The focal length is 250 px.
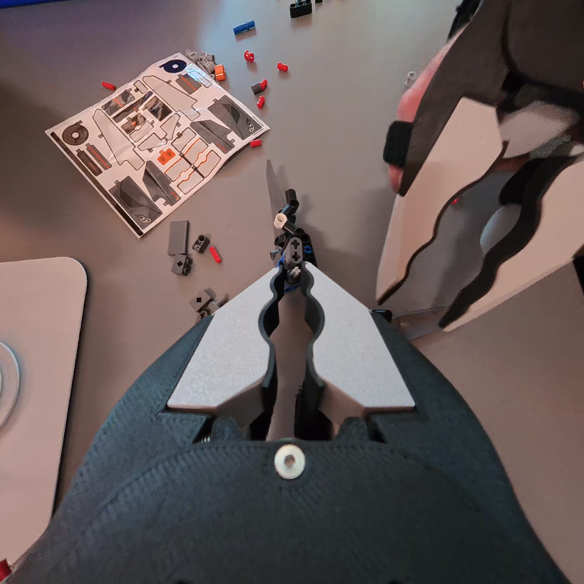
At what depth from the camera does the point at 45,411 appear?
19.2cm

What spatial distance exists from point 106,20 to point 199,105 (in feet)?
0.676

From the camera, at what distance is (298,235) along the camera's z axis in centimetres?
16.5

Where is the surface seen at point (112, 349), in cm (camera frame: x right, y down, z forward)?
(-14.7, 4.8, 20.1)

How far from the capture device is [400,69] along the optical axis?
0.233 meters

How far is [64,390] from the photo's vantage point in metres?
0.194

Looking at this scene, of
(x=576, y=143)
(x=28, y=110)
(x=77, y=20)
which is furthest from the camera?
(x=77, y=20)

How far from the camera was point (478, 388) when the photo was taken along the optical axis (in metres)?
0.165

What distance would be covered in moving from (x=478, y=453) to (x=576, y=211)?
0.111 metres

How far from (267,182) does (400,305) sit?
153 mm

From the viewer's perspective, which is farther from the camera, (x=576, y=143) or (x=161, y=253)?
(x=161, y=253)

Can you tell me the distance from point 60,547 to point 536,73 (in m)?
0.180

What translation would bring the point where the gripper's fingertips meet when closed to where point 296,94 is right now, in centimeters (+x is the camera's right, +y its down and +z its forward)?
(0.4, -17.8, 8.9)

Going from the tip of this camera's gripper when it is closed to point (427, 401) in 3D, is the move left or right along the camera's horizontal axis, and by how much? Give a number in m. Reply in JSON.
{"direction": "right", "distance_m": 0.035}

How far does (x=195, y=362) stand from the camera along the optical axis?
0.075m

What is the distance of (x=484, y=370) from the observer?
0.168 meters

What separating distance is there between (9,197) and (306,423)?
14.32 inches

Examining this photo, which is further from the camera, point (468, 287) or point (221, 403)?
point (468, 287)

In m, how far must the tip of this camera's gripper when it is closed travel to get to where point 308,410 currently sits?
0.103

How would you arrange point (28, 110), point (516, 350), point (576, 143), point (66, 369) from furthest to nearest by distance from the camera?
point (28, 110), point (66, 369), point (516, 350), point (576, 143)

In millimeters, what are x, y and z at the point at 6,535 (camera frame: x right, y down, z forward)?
(-202, 173, 174)

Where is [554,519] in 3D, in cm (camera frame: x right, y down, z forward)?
(15.5, 13.5, 14.5)

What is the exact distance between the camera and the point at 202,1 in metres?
0.286

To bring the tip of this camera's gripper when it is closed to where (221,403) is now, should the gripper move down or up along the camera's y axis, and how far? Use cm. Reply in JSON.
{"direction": "down", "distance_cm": 4.4}

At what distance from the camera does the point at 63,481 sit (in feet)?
0.596
